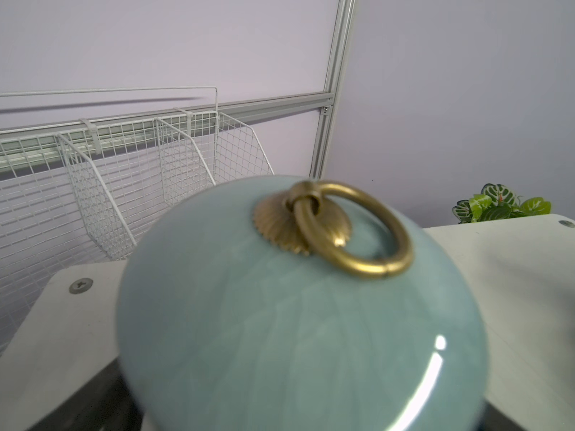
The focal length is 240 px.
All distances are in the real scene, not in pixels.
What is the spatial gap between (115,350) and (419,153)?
71.9 centimetres

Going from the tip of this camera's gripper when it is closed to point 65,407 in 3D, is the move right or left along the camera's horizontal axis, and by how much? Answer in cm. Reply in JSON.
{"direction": "left", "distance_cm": 5.0}

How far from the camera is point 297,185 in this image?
0.216 feet

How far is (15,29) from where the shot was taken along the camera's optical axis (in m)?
0.208

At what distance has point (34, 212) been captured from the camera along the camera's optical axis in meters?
0.268

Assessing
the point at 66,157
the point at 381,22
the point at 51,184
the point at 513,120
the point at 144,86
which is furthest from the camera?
the point at 381,22

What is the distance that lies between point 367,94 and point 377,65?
6.6cm

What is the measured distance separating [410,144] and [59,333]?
28.81 inches

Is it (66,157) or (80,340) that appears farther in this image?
(66,157)

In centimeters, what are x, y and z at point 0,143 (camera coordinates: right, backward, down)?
(-27.4, -20.8, -6.5)

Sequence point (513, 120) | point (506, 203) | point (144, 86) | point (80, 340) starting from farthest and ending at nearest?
point (513, 120) > point (506, 203) > point (144, 86) > point (80, 340)

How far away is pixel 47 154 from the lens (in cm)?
24.5

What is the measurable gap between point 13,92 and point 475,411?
14.31 inches

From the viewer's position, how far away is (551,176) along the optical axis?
542mm

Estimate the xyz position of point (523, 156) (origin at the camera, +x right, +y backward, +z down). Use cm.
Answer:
(49.8, -55.2, -11.9)

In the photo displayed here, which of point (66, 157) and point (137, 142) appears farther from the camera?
point (137, 142)

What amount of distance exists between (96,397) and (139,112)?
1.146ft

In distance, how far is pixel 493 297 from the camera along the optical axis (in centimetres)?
17.7

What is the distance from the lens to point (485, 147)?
0.579 meters

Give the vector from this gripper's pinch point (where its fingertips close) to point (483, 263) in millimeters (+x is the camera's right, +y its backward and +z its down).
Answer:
(164, -111, -13)

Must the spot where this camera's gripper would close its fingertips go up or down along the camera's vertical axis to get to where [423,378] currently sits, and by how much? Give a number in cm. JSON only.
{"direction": "up", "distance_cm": 2.1}

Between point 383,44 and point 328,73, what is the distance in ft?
0.456

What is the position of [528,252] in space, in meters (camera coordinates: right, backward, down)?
(0.209, -0.228, 0.030)

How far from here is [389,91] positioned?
0.635m

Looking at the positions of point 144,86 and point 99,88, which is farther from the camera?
point 144,86

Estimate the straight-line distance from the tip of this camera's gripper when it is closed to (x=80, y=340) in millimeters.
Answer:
97

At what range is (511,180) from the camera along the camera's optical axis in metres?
0.578
